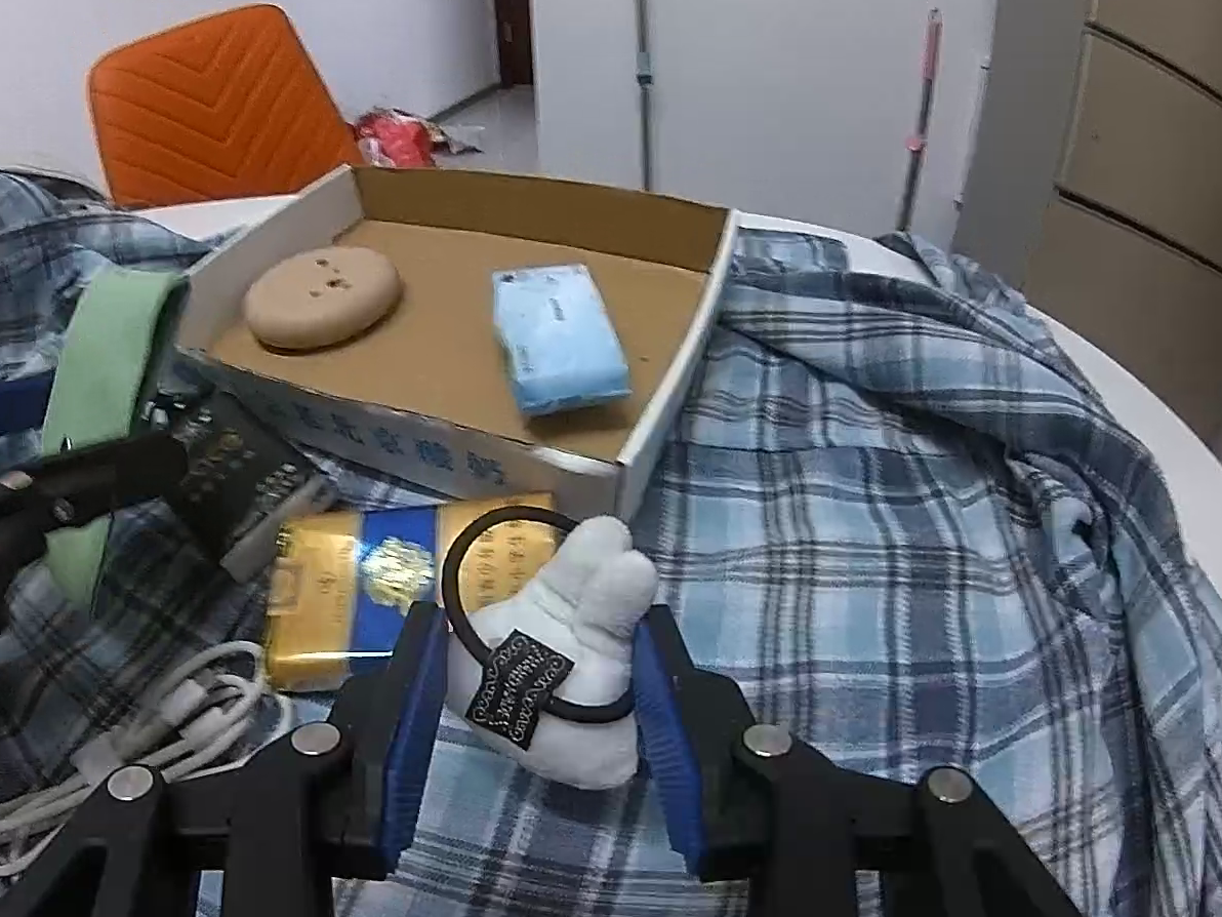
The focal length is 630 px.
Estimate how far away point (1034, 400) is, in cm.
17.7
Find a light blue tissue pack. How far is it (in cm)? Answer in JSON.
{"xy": [565, 359], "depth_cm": 22.7}
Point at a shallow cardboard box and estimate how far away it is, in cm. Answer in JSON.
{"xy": [457, 225], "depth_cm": 35.7}
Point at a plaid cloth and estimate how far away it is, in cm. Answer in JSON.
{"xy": [895, 520], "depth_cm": 19.8}
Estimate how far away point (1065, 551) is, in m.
0.153
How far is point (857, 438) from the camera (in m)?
0.230
